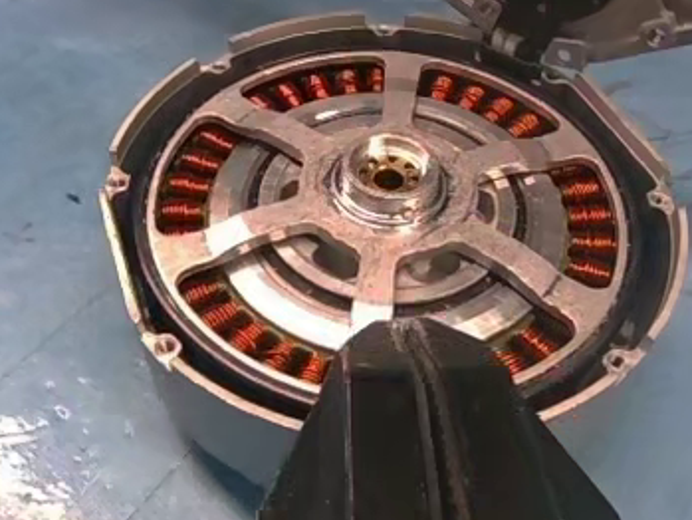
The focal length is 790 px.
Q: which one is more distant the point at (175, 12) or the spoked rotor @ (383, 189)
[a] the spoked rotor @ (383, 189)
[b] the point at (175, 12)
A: b
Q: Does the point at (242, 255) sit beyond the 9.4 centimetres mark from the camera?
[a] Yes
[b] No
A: a
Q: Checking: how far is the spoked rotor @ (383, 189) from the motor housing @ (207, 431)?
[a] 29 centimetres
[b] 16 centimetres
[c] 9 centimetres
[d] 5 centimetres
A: d
